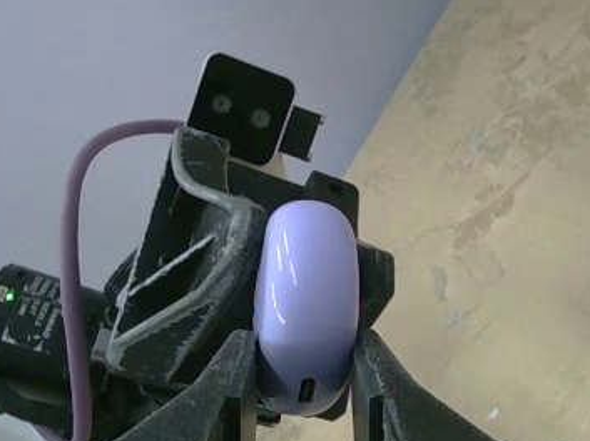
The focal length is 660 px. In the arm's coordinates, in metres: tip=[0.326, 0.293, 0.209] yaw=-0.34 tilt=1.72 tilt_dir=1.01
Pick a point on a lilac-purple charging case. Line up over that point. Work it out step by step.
Lilac-purple charging case: at (306, 314)
Spot straight below the gripper: (306, 342)
Gap right in the image ≈ 0.012 m
Gap up in the image ≈ -0.008 m (as if seen from straight overhead; perspective puts the point's pixel above the landing spot)
Image right, in the arm's axes = (cos(yaw), sin(yaw)) = (cos(-0.34), sin(-0.34)) = (0.943, -0.333)
Image up, in the arm's axes = (-sin(yaw), cos(yaw)) = (0.333, 0.943)
Move = gap right × image right + gap up × image up = 0.012 × (0.943, -0.333) + (-0.008) × (0.333, 0.943) = (0.009, -0.012) m
Goal = tip + move = (0.326, 0.293) + (0.009, -0.012) = (0.335, 0.281) m
Distance to move = √(0.009² + (-0.012)²) = 0.015 m
Lined up before moving (within 0.02 m)? 0.015 < 0.02, so yes
